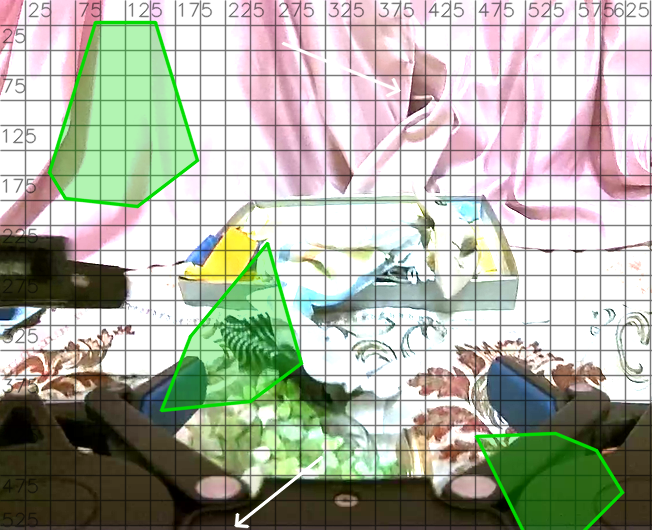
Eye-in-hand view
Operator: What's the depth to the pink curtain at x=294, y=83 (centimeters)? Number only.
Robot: 64.8
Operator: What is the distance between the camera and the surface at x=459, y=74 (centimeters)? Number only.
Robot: 61.5
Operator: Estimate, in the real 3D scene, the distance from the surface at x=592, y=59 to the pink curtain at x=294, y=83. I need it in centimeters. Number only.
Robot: 46.7
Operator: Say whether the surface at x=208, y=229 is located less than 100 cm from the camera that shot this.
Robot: Yep.
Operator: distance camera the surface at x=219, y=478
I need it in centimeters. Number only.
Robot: 6.0
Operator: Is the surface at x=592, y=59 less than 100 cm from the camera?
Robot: Yep.
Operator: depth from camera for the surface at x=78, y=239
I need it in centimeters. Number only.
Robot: 57.5
